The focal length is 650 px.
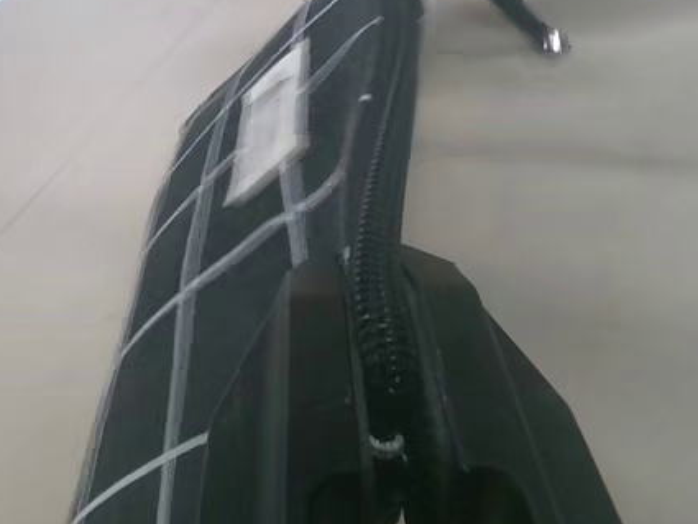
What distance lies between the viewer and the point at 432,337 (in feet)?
0.231

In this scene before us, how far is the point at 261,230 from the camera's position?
0.133 metres

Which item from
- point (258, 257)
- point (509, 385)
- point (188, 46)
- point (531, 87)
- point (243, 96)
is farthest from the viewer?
point (188, 46)

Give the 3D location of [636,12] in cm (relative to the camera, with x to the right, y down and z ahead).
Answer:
(10.2, -8.9, 23.5)

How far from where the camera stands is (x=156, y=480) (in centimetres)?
12.1

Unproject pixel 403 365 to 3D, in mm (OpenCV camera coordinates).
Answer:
(6, 11, 70)

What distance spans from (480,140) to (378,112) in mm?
106

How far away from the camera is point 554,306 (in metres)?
0.156

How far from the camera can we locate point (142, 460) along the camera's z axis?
127 millimetres

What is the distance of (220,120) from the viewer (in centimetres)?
19.0

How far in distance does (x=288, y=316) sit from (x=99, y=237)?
0.671 feet

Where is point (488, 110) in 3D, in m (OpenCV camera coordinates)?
(0.047, -0.052, 0.222)

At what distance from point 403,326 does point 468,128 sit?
0.158m

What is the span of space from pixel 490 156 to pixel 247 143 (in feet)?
0.264

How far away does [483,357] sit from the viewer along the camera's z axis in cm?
6.9

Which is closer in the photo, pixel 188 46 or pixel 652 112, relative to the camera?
pixel 652 112

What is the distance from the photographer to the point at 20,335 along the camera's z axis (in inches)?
8.73

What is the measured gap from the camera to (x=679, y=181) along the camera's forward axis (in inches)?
6.75

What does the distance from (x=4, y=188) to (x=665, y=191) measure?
300 millimetres

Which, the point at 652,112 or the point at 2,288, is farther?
the point at 2,288

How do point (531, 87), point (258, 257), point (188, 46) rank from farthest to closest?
point (188, 46), point (531, 87), point (258, 257)

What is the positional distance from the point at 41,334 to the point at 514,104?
0.179 m

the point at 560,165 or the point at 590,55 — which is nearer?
the point at 560,165
